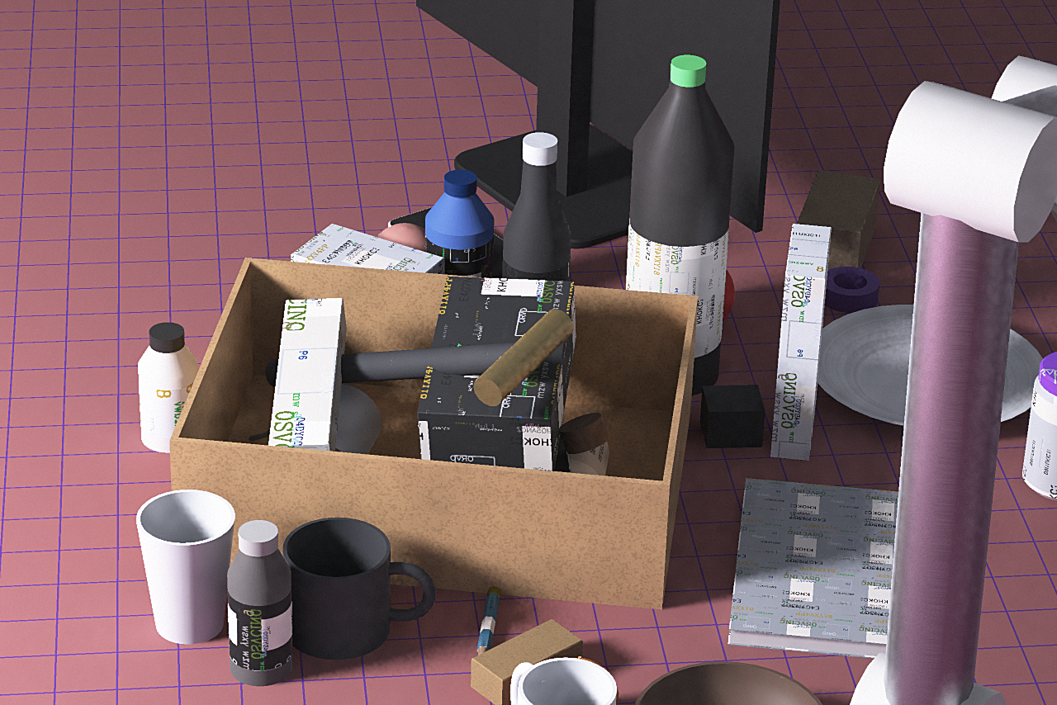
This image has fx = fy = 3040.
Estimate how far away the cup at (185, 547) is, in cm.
238.9
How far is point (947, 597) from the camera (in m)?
2.038
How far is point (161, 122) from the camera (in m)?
3.156
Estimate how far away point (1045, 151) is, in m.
1.856
